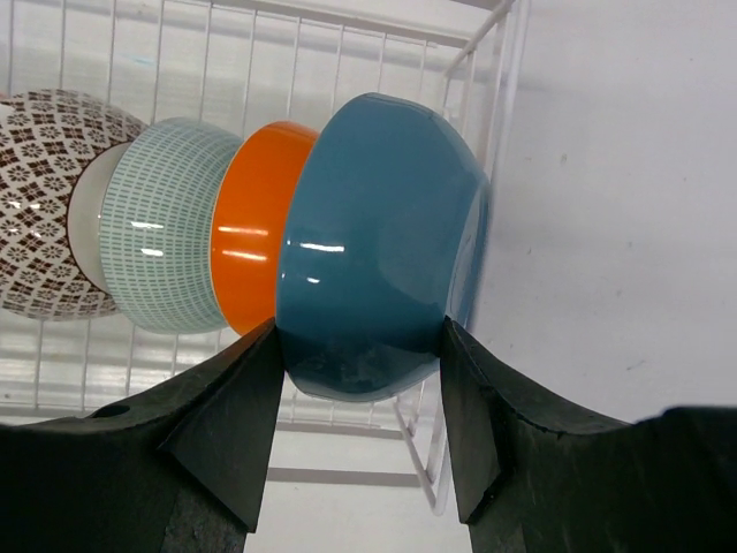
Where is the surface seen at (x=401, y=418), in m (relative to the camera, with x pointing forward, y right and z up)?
(0.350, 0.018, -0.112)

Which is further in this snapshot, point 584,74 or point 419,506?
point 419,506

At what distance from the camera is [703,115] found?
14.17 inches

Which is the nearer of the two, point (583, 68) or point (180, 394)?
point (180, 394)

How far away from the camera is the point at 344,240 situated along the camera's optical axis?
12.3 centimetres

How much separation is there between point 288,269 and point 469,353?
0.052 metres

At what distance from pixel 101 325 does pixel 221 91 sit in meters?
0.186

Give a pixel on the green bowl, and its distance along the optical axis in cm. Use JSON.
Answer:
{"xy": [156, 229], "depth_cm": 18.6}

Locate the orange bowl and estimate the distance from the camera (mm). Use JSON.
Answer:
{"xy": [249, 229], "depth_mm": 191}

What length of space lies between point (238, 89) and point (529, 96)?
213 mm

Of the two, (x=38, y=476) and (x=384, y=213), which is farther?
(x=384, y=213)

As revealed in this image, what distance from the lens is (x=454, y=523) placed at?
374 millimetres

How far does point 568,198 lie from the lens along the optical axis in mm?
353

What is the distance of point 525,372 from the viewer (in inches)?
14.40

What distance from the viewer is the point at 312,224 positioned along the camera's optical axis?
12.2cm

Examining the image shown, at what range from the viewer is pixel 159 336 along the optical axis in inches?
12.82

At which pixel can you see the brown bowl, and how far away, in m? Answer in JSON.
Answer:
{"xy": [46, 196], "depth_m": 0.181}

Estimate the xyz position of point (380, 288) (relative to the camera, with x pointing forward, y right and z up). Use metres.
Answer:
(0.127, 0.001, -0.004)

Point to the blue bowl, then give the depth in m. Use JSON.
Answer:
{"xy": [380, 229], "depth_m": 0.125}

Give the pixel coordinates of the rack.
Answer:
(489, 46)

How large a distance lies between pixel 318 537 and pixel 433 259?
32.0 cm

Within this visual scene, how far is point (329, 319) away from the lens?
0.127 meters
